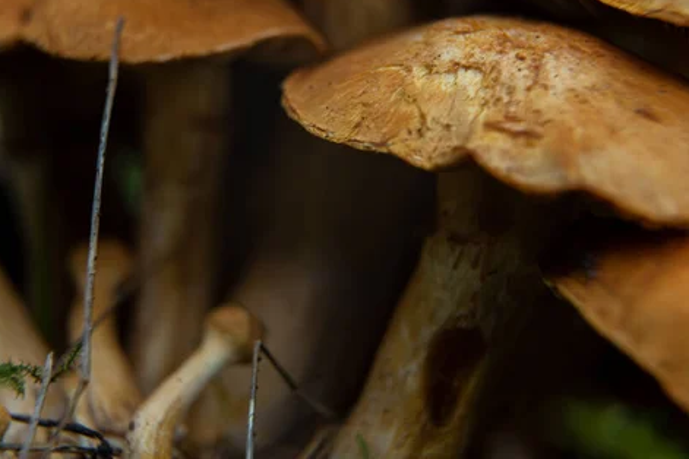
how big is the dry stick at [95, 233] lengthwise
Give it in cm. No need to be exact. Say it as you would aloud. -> seven centimetres
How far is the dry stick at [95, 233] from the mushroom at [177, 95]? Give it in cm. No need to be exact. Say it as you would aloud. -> five centimetres
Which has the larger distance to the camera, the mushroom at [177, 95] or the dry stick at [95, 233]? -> the mushroom
